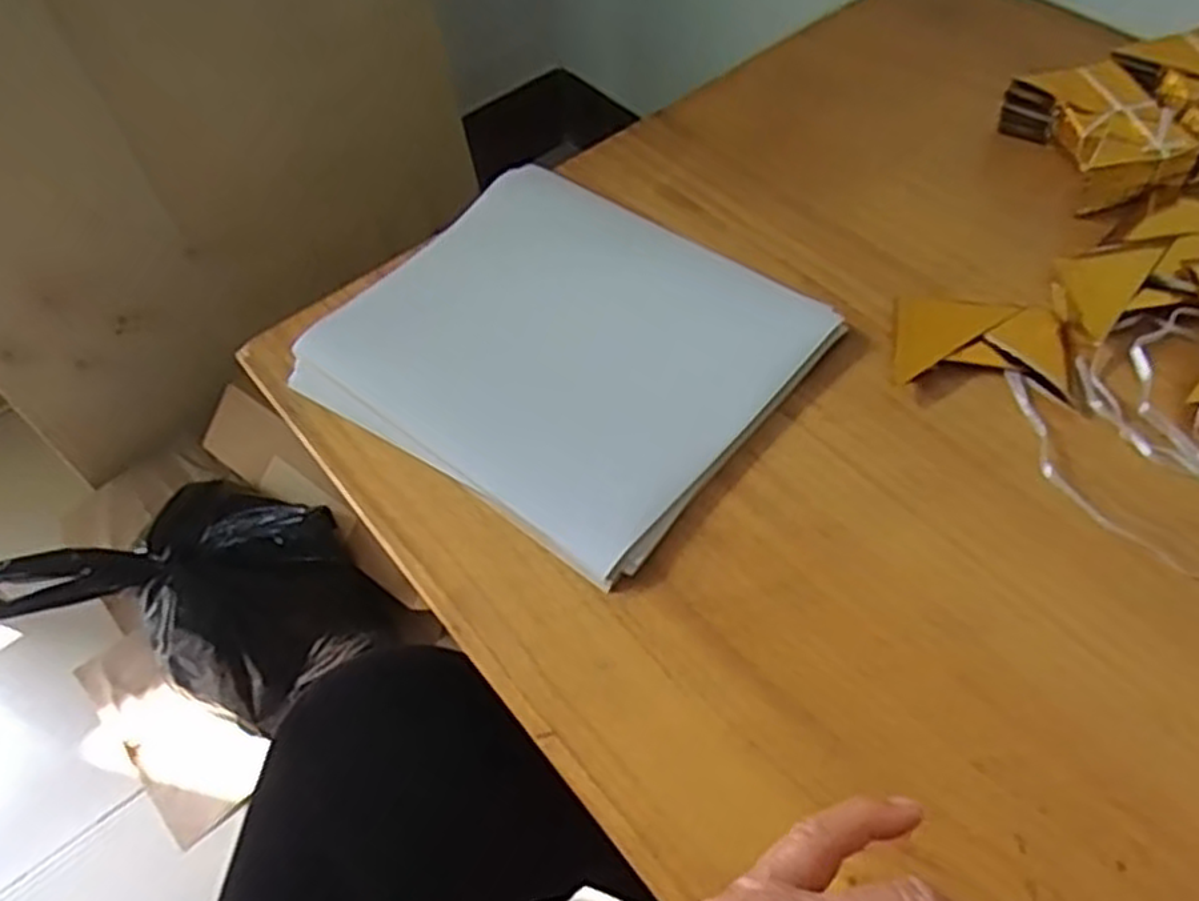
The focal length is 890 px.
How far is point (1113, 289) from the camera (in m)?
0.51
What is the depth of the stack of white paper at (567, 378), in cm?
52.7
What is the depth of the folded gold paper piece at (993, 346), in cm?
50.9
